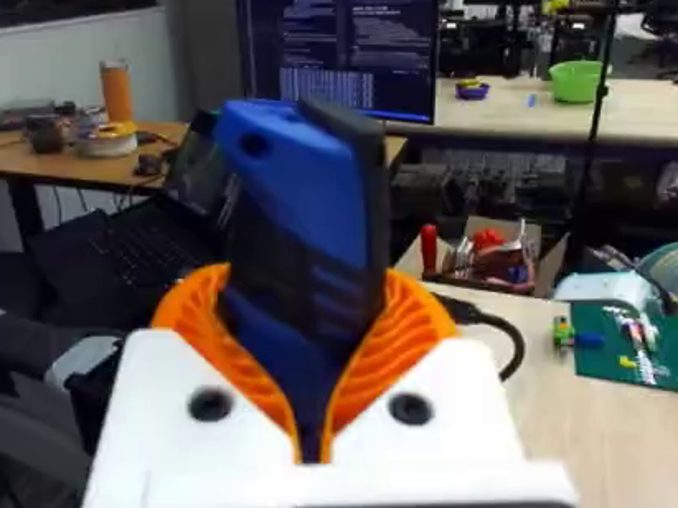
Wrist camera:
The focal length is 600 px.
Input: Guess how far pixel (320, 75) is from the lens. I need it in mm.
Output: 1557 mm or so.
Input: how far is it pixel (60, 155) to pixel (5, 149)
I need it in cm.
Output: Best guess: 24.5 cm.
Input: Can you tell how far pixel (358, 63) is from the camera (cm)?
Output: Depth: 147.9 cm.
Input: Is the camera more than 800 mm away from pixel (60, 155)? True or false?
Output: true
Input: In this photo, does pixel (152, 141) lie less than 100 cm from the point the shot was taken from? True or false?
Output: false
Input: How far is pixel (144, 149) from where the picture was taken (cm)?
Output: Depth: 189.3 cm.
